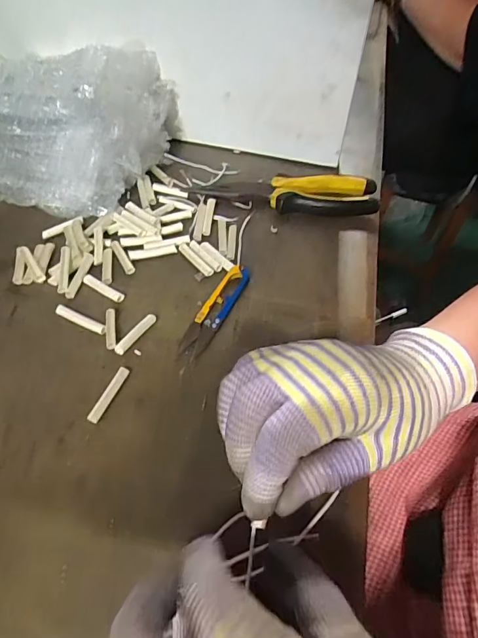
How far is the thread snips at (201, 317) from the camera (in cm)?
35.4
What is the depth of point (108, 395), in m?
0.31
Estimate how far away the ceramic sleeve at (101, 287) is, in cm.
36.8
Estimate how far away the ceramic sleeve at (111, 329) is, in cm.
34.5
